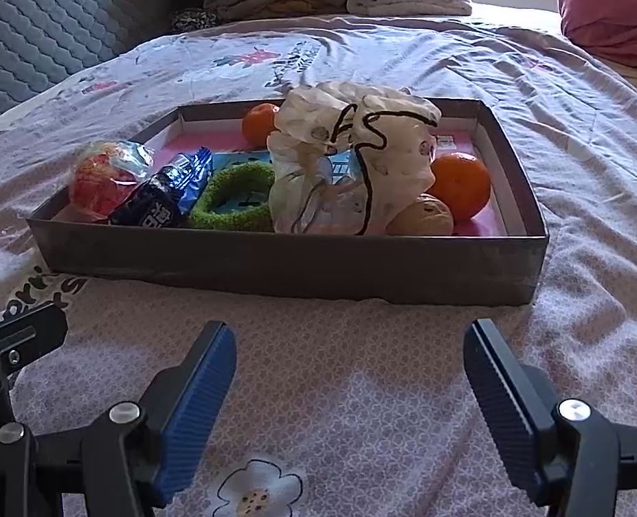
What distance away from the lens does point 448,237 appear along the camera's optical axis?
0.172 meters

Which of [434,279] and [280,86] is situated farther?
[280,86]

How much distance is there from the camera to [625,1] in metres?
0.532

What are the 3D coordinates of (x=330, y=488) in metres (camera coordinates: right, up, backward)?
(0.002, -0.077, -0.126)

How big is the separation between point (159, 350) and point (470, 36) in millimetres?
756

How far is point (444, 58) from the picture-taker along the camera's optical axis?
0.556 m

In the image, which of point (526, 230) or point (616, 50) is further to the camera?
point (616, 50)

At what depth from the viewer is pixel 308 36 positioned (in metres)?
0.750

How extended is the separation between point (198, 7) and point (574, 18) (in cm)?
117.0

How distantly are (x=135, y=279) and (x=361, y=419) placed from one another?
14.9cm

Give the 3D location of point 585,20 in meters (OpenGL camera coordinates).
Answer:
(0.534, 0.473, -0.623)

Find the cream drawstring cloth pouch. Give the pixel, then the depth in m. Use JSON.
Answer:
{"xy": [357, 167], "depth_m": 0.183}

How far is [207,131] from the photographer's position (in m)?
0.405

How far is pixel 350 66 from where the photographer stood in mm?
553

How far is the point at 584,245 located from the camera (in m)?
0.203

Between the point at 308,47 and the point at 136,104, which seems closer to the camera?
the point at 136,104

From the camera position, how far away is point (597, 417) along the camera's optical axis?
0.067 metres

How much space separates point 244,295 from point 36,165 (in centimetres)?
29.8
